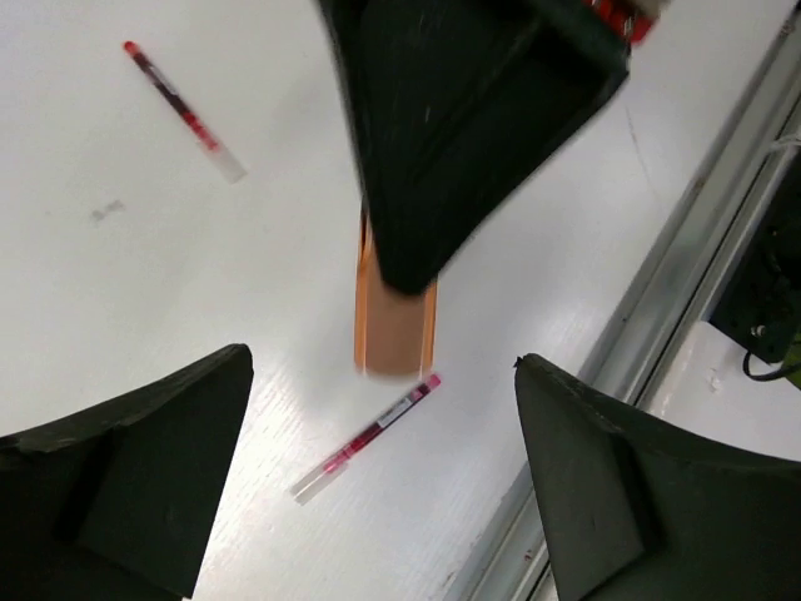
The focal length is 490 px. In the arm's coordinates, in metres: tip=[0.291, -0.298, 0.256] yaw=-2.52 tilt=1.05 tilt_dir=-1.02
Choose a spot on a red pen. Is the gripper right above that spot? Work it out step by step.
Red pen: pixel (223, 159)
Going straight down, the gripper lands at: (377, 362)
Error right in the picture ≈ -0.111 m
Error up in the picture ≈ 0.170 m
Picture right, in the arm's axes = (cos(yaw), sin(yaw)) = (cos(-2.52), sin(-2.52)) = (-0.813, -0.582)
Picture up, in the arm's axes = (-sin(yaw), cos(yaw)) = (0.582, -0.813)
Move = error right · picture right + error up · picture up = -0.111 · (-0.813, -0.582) + 0.170 · (0.582, -0.813) = (0.189, -0.074) m
Goal = tip + move = (0.291, -0.298) + (0.189, -0.074) = (0.480, -0.372) m
Length of the move = √(0.189² + (-0.074)²) = 0.203 m
Lined up (within 0.02 m)? 0.203 ≥ 0.02, so no
